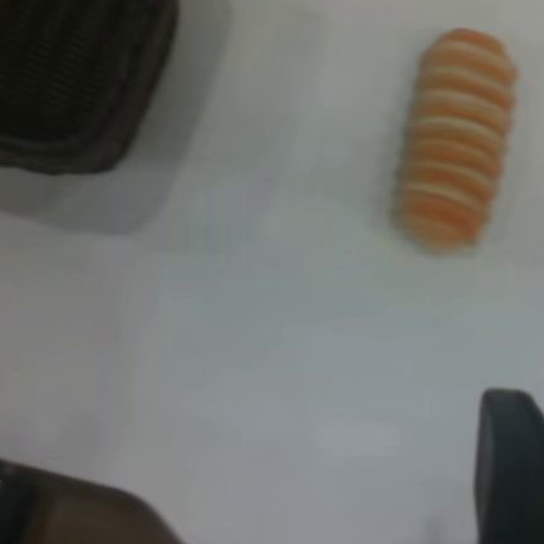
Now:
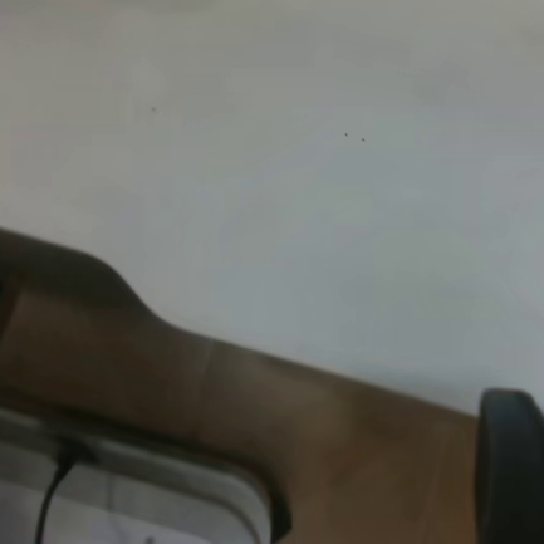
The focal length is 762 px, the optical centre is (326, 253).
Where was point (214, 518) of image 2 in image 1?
out of view
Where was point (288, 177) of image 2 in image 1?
[307, 401]
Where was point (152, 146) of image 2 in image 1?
[180, 379]
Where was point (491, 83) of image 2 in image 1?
[491, 301]
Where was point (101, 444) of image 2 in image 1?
out of view
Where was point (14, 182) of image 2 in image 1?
[52, 423]
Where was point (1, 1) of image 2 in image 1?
[45, 258]
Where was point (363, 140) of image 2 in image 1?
[376, 360]
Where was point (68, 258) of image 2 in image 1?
[101, 494]
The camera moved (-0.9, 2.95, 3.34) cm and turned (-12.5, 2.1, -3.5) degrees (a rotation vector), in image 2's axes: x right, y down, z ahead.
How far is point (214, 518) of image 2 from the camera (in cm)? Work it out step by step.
Same point in image 1: out of view, so can't triangulate
Depth ≈ 105.5 cm
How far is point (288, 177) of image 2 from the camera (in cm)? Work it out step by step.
Same point in image 1: (307, 401)
Lens distortion: small
With the camera's turn undone = (307, 401) rotated by (12.5, -2.1, 3.5) degrees = (276, 231)
Parallax in y = 231 − 177 = 54 px
Pixels from centre = 231 − 253 = -22 px
Depth = (focal length × move down − pixels from centre × move ahead) ÷ parallax = (762 × 2.95 − (-22) × 3.34) ÷ 54 = (2247.9 − (-73.48)) ÷ 54 = 2321.38 ÷ 54 = 43.0 cm
